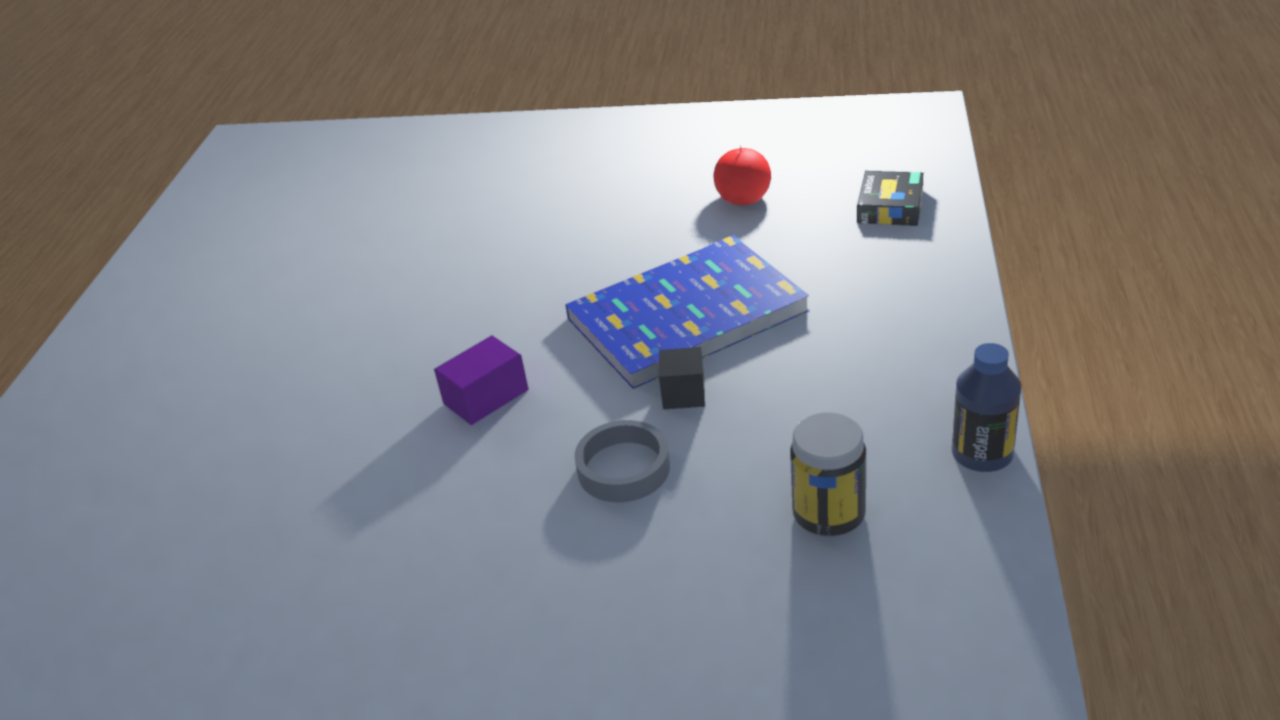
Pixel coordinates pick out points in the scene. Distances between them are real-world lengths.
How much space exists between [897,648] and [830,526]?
5.17 inches

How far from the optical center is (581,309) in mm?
1385

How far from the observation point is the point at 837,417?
42.59 inches

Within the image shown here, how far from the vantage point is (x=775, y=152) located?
1.66 m

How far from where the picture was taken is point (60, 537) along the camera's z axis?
47.77 inches

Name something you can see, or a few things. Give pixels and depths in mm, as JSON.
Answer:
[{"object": "jar", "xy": [828, 474], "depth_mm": 1053}, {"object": "book", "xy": [686, 308], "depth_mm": 1365}]

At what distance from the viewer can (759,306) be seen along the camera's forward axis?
1.35 m

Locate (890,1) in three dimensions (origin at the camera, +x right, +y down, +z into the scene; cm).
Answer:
(83.2, -119.0, 404.9)

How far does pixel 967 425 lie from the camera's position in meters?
1.12

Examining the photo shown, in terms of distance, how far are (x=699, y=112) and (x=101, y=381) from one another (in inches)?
34.85

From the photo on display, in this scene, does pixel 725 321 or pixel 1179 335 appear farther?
pixel 1179 335

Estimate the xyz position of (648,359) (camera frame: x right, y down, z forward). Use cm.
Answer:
(0.9, -0.1, 130.1)

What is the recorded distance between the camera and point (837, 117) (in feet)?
5.64

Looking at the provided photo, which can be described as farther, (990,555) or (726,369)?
(726,369)

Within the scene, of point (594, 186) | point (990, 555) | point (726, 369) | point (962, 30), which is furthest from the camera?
point (962, 30)

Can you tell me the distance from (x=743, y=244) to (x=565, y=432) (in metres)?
0.35

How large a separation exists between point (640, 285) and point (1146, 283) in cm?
172.7

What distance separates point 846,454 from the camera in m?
1.04
